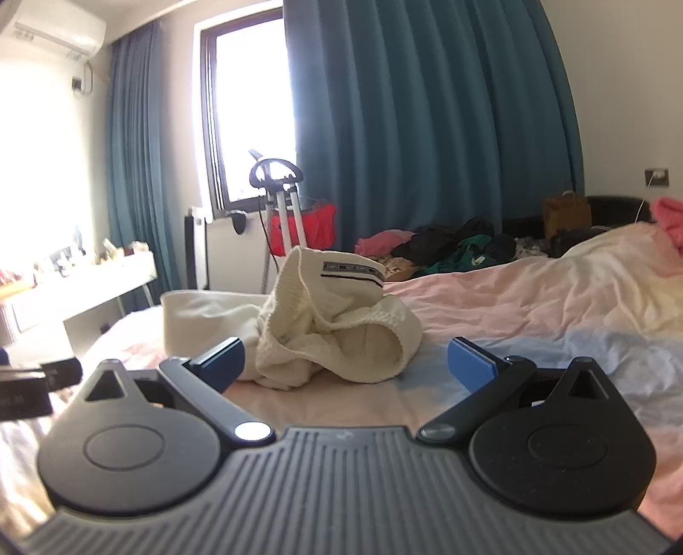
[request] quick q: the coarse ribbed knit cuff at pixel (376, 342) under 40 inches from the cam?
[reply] Yes.
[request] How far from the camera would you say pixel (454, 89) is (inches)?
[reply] Roughly 60.9 inches from the viewpoint.
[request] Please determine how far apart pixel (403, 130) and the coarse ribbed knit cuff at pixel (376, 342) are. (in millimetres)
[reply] I get 1519 millimetres.
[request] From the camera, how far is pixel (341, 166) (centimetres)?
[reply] Roughly 168.0 centimetres.
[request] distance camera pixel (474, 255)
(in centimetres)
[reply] Estimated at 127.1 centimetres.
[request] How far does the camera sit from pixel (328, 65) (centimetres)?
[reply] Somewhere near 155.5 centimetres.
